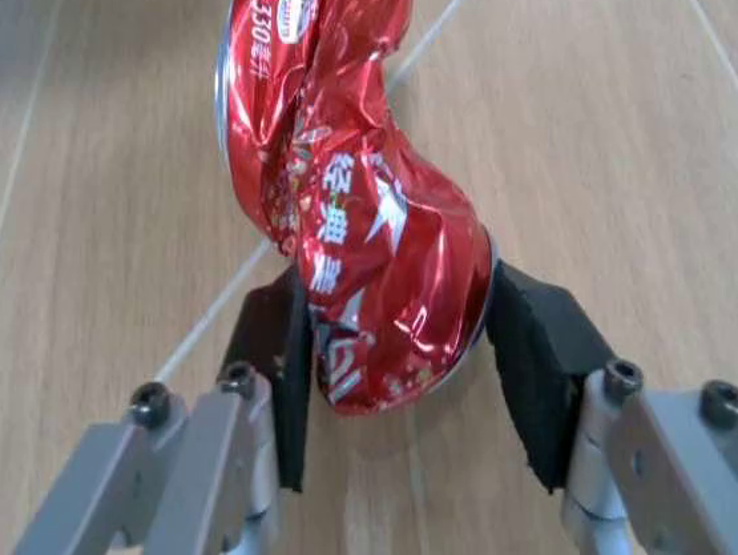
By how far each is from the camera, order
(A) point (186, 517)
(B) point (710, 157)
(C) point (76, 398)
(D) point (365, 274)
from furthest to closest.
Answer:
(B) point (710, 157), (C) point (76, 398), (D) point (365, 274), (A) point (186, 517)

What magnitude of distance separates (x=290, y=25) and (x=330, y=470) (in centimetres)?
9.5

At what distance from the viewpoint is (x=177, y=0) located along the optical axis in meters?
0.20

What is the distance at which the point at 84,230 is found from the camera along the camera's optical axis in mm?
158

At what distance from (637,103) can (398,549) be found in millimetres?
156

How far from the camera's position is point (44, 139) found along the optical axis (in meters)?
0.17

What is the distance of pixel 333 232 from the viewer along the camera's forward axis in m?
0.10

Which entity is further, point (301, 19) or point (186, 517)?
point (301, 19)

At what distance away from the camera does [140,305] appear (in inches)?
5.77

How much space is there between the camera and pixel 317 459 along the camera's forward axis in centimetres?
12.8

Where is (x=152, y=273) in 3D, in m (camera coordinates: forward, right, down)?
(0.151, -0.079, -0.001)

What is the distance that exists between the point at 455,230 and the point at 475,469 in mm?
54

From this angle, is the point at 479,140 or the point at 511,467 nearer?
the point at 511,467

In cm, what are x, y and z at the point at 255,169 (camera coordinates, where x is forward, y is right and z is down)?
(11.7, -3.1, -2.2)

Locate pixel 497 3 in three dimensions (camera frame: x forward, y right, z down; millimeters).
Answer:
(195, 58, -93)

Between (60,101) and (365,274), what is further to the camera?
(60,101)

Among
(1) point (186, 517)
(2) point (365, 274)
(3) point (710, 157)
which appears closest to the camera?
(1) point (186, 517)

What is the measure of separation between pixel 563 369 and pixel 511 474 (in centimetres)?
4.6

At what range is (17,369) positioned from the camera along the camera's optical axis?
0.14 m

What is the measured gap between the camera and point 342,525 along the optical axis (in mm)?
121

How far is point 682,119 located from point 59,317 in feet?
0.79

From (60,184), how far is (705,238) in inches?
9.55

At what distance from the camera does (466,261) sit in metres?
0.11
